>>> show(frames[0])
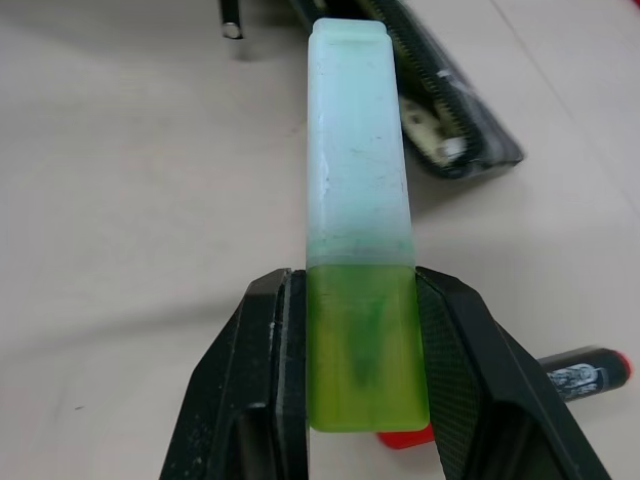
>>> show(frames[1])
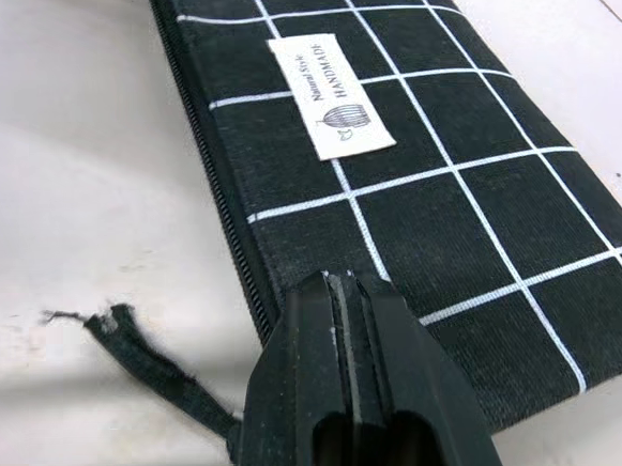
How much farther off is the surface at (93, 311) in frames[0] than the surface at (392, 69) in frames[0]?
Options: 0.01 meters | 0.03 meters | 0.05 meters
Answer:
0.03 meters
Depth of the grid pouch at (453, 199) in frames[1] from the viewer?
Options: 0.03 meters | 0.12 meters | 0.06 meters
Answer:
0.12 meters
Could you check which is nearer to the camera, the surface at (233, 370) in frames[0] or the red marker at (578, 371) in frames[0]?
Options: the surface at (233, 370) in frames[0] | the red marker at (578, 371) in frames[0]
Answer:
the surface at (233, 370) in frames[0]
